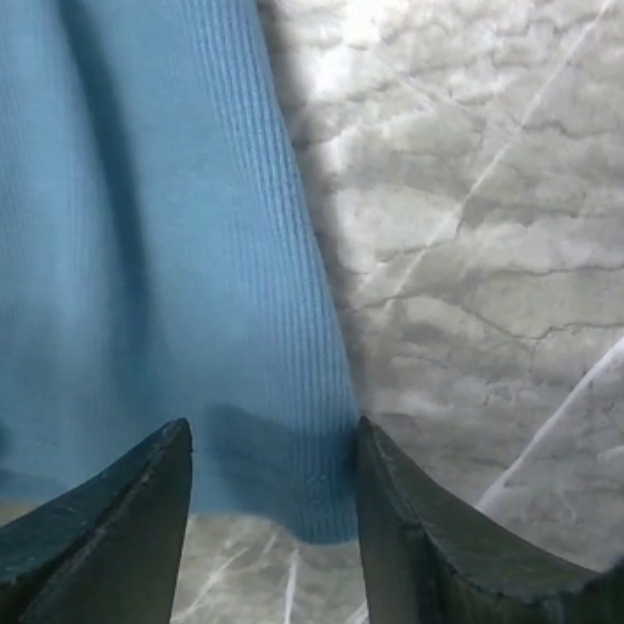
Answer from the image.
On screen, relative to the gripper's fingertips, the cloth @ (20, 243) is higher.
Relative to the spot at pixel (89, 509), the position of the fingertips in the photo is higher.
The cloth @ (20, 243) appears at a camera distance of 0.159 m.
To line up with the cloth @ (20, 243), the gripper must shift left.
